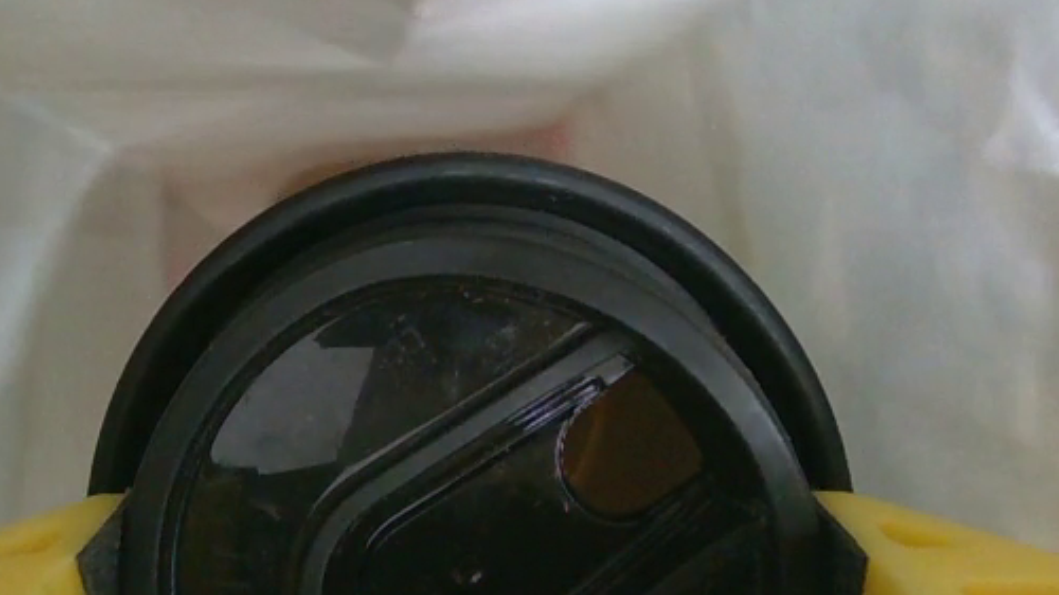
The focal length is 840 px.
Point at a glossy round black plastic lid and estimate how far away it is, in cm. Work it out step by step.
Location: (471, 483)
Edge pixels: (141, 456), (800, 460)
Apparent size = √((800 - 141)² + (460 - 456)²) = 659 px
Physical size ≈ 6.6 cm
Distance = focal length × physical size / apparent size = 840 × 6.6 / 659 = 8.4 cm
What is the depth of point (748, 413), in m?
0.082
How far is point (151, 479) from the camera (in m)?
0.084
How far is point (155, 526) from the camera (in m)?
0.083
